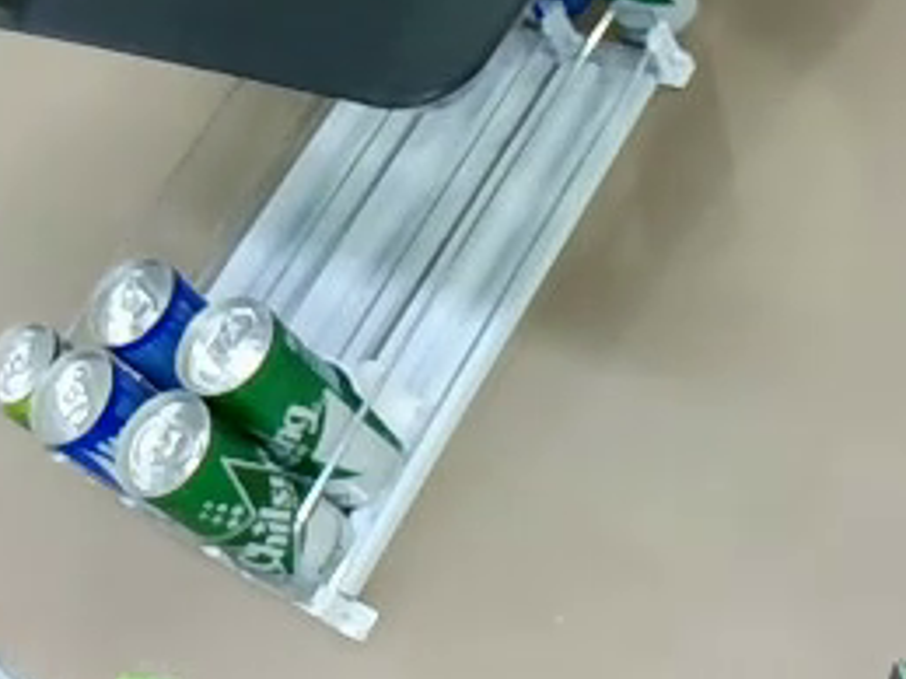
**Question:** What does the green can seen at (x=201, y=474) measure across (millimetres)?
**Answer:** 47 mm

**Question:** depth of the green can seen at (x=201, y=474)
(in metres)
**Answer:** 0.538 m

